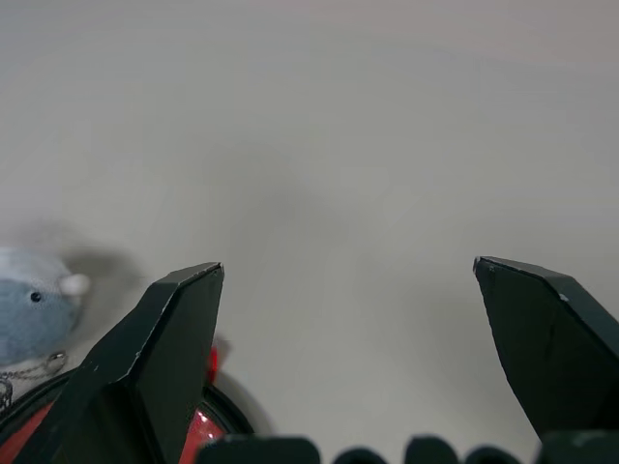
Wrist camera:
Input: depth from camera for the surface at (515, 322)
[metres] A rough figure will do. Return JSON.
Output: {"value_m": 0.08}
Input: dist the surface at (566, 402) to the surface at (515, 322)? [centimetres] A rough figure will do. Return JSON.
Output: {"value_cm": 2}
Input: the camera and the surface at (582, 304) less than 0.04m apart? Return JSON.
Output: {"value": false}
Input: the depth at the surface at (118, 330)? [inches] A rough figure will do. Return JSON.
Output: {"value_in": 3}
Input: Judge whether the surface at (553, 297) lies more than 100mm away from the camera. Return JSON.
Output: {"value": false}
